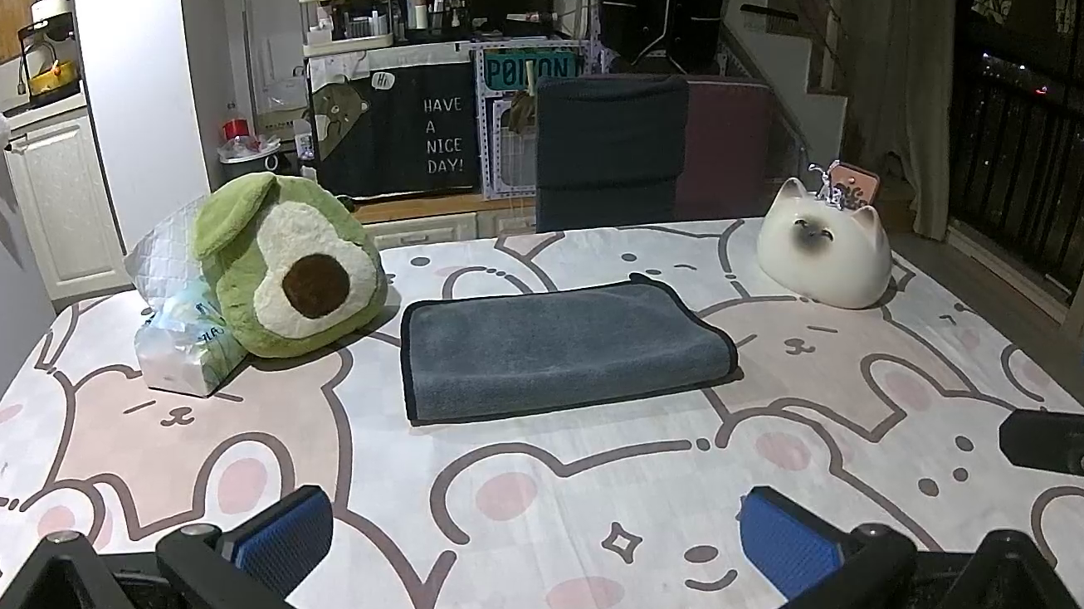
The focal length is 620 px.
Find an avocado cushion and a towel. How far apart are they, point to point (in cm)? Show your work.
Avocado cushion: pixel (286, 278), depth ≈ 56.0 cm
Towel: pixel (567, 353), depth ≈ 58.4 cm
Offset in the image plane ≈ 27.8 cm
Depth offset = 58.4 - 56.0 = 2.4 cm
Distance = sqrt(offset in the image plane^2 + depth offset^2) = sqrt(27.8^2 + 2.4^2) = 27.9 cm
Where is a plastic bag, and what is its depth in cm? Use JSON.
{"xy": [181, 323], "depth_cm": 52.0}
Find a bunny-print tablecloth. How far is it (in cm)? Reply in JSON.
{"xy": [538, 489], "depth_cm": 45.7}
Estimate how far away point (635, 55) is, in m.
2.056
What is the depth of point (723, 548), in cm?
40.6
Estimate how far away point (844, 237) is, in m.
0.642
